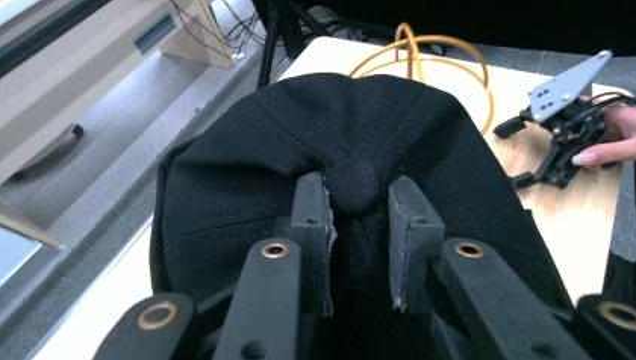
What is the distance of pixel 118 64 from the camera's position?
4.331ft

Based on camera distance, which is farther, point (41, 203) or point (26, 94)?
point (41, 203)

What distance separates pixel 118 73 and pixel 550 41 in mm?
1712

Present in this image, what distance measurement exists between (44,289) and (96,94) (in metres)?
0.770

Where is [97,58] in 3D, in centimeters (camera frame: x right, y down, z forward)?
(-83.9, -46.4, 124.7)

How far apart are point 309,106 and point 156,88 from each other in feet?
6.416

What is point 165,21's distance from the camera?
141.8cm

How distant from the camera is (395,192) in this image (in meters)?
0.096

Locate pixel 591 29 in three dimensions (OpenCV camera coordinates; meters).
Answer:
(0.978, -0.539, 1.161)

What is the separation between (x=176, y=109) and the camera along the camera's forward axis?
1678mm

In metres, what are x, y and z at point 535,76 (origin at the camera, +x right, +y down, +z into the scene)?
(0.378, -0.180, 0.565)

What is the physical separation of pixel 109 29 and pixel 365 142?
1.492 meters

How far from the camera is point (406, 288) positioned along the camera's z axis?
8.4 cm

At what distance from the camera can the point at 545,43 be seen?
1.263 meters

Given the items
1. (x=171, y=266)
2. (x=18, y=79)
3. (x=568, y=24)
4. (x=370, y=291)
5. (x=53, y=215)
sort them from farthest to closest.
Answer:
(x=53, y=215), (x=568, y=24), (x=18, y=79), (x=171, y=266), (x=370, y=291)

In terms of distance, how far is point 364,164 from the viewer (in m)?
0.113

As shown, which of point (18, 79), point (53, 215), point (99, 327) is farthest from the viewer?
point (53, 215)

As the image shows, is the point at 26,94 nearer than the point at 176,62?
Yes

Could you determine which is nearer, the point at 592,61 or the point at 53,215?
the point at 592,61

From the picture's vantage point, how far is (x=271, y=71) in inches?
67.72

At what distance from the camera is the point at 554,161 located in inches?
15.62

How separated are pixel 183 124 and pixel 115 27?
0.484m

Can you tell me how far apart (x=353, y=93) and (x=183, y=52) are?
6.648 ft
